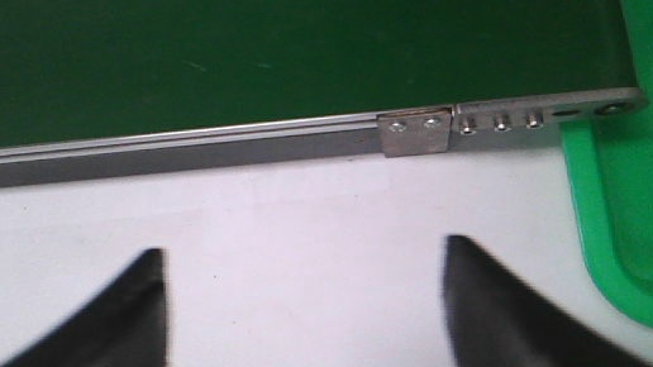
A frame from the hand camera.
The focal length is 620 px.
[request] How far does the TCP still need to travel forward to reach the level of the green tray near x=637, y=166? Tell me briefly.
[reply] Looks like 19.2 centimetres.
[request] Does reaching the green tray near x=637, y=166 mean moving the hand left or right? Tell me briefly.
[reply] Right, judging by the image.
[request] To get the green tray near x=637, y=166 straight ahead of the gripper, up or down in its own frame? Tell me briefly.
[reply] Move down.
